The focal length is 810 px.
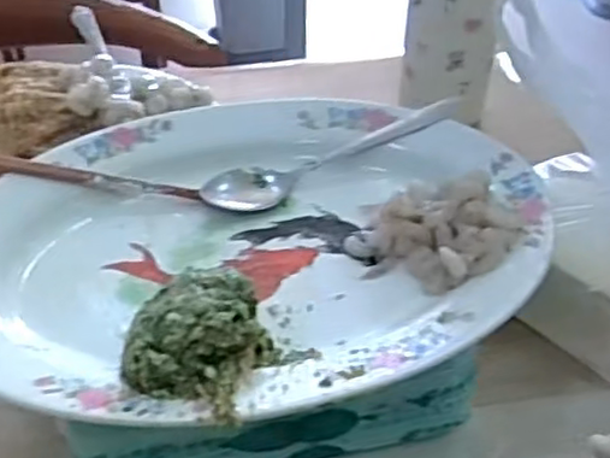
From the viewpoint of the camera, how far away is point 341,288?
0.452 m

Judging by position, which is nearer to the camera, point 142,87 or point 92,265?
point 92,265

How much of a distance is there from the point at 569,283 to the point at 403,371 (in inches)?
6.60

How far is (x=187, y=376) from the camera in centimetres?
37.2

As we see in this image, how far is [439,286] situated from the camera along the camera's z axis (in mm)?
440

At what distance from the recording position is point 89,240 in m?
0.475

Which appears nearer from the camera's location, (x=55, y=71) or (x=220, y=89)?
(x=55, y=71)

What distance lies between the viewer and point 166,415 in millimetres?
359

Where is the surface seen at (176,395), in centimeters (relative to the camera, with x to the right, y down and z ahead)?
(-5.9, 7.7, 37.1)

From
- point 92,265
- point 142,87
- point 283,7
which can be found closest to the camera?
point 92,265

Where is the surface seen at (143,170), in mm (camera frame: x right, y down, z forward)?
(-102, -37, 510)

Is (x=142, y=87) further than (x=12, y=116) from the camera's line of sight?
Yes

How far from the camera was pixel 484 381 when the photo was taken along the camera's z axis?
520 mm

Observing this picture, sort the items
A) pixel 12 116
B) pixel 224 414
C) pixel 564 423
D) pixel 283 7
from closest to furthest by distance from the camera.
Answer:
1. pixel 224 414
2. pixel 564 423
3. pixel 12 116
4. pixel 283 7

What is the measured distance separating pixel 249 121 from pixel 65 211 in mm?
138

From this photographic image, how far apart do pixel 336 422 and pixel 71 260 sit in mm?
177

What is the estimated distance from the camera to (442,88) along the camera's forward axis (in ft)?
2.186

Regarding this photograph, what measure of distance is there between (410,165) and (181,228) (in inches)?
5.86

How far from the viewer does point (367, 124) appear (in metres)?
0.540

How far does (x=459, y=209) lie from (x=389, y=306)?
0.228 ft

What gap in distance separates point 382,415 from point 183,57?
0.508 metres

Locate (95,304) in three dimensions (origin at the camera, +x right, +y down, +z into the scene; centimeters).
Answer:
(-11.4, 4.1, 43.7)

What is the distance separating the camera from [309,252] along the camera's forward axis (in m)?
0.476
